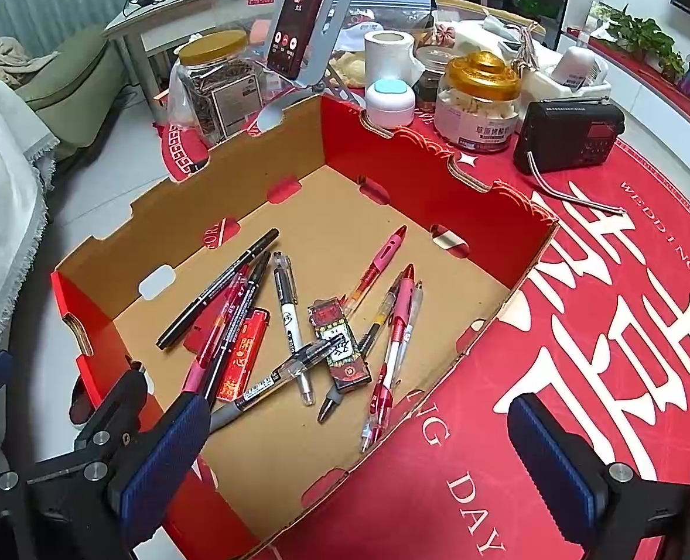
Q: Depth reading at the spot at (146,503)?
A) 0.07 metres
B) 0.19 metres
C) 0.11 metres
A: A)
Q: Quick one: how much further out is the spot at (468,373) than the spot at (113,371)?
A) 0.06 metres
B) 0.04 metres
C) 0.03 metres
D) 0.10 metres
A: B)
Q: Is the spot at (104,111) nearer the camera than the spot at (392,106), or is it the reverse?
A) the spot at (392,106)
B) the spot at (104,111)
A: A)
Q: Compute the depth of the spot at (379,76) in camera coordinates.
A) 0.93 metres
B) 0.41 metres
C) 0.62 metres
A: B)
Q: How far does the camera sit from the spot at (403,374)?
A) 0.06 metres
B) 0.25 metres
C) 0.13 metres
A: B)
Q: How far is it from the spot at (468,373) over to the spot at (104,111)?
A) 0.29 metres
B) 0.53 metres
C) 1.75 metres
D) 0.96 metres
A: C)
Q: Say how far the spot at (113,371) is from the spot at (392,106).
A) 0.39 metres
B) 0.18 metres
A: A)
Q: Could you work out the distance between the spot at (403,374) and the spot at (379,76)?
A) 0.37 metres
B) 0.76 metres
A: A)
